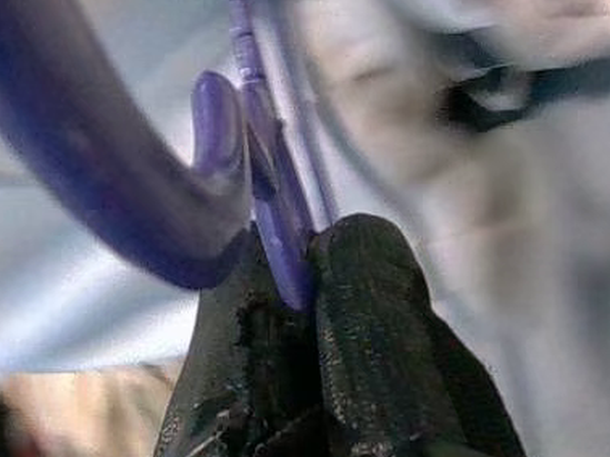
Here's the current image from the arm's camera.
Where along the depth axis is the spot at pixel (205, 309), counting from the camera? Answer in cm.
~7 cm.

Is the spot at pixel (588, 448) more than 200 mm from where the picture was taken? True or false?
True.

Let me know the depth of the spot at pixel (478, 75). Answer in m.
~0.23 m.

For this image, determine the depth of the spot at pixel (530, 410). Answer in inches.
~10 in.

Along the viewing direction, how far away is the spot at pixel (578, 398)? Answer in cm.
~25 cm.

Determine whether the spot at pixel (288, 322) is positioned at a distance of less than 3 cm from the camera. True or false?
False.

